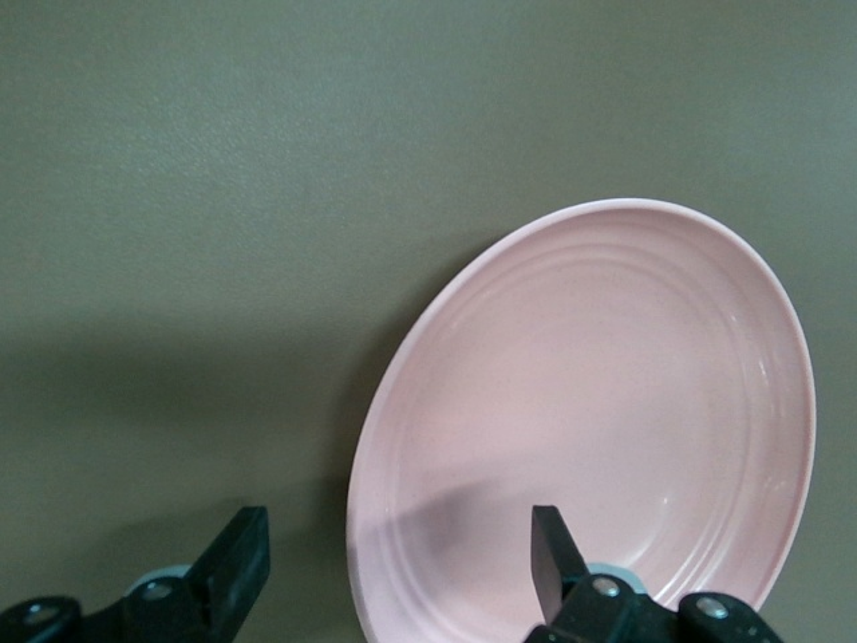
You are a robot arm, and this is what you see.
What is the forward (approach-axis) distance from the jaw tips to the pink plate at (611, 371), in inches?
1.7 inches
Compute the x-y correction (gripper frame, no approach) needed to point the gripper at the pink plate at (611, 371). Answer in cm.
right by 8.0 centimeters, up by 4.1 centimeters
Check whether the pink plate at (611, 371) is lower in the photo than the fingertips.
no
